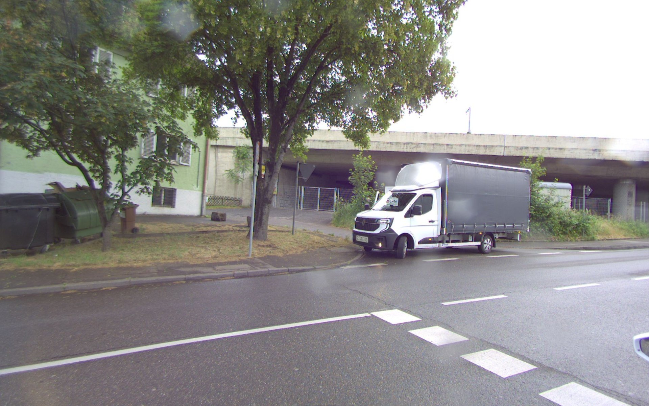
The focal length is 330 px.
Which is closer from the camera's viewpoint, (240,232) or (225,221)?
(240,232)

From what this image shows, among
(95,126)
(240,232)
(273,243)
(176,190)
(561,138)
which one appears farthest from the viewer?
(561,138)

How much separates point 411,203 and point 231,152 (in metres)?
25.3

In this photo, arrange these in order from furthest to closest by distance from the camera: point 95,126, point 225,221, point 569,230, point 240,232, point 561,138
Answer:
1. point 561,138
2. point 569,230
3. point 225,221
4. point 240,232
5. point 95,126

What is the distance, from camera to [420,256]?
1081 cm

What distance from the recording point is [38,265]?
7113 mm

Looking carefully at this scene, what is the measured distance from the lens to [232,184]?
32.3 metres

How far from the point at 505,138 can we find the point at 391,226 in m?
23.4

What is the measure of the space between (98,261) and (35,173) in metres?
8.22

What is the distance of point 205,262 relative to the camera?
830 cm

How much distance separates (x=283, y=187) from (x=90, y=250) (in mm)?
28765

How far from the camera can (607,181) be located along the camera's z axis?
35913mm

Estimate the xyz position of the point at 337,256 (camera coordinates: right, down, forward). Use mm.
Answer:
(324, 1479, 9932)

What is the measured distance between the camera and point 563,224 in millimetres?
18107

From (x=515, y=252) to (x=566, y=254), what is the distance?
174 centimetres

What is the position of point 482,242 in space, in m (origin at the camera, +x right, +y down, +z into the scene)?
(5.94, 1.35, 12.68)

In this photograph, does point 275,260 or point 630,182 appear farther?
point 630,182

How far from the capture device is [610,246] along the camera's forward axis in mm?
15370

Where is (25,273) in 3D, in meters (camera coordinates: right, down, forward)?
(-5.84, 1.26, 6.44)

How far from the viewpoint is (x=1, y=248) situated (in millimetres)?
7494

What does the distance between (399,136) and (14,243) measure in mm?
26977

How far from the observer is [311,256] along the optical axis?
980cm

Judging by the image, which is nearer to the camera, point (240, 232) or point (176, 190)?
point (240, 232)
